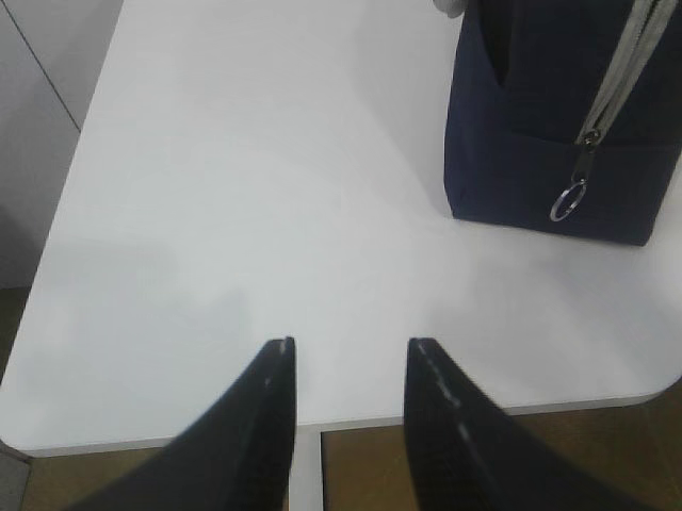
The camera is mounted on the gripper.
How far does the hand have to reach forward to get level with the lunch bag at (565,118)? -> Around 0.224 metres
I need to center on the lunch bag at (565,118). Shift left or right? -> Right
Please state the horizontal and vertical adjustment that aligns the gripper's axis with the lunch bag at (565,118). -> 0.132 metres right, 0.026 metres up
